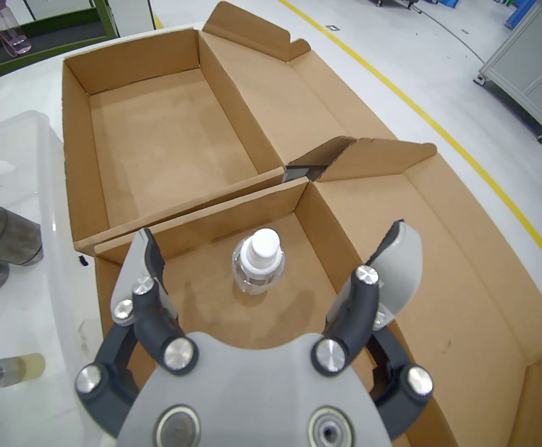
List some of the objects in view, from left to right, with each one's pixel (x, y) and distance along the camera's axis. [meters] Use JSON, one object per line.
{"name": "cardboard box", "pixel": [157, 128], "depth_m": 0.311}
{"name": "clear bottle", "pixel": [258, 260], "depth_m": 0.113}
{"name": "cardboard box", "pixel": [474, 319], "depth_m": 0.205}

